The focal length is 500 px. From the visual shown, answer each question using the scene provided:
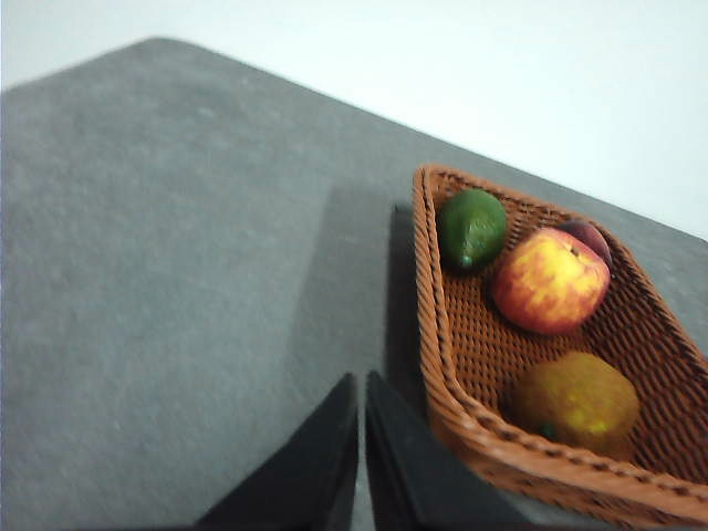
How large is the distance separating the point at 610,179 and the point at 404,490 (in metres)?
0.779

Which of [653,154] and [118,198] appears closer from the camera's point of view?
[118,198]

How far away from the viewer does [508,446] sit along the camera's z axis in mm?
204

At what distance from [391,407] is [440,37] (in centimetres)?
63.7

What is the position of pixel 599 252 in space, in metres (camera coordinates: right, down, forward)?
(0.182, -0.010, 0.387)

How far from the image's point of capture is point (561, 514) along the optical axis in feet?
0.826

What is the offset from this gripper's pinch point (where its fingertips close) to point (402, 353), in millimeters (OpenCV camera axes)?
(24, 25, 191)

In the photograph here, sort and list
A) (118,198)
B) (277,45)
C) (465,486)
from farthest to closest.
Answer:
(277,45)
(118,198)
(465,486)

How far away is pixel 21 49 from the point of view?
0.652 m

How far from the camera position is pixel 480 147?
0.723 meters

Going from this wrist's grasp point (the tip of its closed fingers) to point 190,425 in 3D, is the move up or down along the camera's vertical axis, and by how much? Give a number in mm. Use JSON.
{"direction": "down", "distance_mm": 41}

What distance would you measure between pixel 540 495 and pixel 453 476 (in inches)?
7.72

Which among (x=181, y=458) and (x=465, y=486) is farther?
(x=181, y=458)

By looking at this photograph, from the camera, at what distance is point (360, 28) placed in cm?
64.0

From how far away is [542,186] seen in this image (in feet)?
2.316

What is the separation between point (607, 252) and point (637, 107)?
0.397m

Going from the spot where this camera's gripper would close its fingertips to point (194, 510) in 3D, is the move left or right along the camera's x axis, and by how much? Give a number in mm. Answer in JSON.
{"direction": "left", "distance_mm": 67}

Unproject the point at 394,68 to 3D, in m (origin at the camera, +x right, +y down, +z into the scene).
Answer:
(0.042, -0.262, 0.666)

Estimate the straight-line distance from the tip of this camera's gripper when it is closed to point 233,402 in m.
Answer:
0.139

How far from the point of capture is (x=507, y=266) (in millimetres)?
353

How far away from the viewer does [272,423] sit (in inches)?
9.49

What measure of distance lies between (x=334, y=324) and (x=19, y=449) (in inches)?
6.69

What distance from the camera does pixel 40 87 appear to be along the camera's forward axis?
41.9 cm

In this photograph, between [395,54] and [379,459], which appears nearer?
[379,459]

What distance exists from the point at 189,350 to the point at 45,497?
9.0 centimetres

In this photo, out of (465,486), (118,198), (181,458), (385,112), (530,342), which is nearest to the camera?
(465,486)

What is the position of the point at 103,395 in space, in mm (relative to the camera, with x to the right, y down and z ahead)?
(-114, 57, 222)
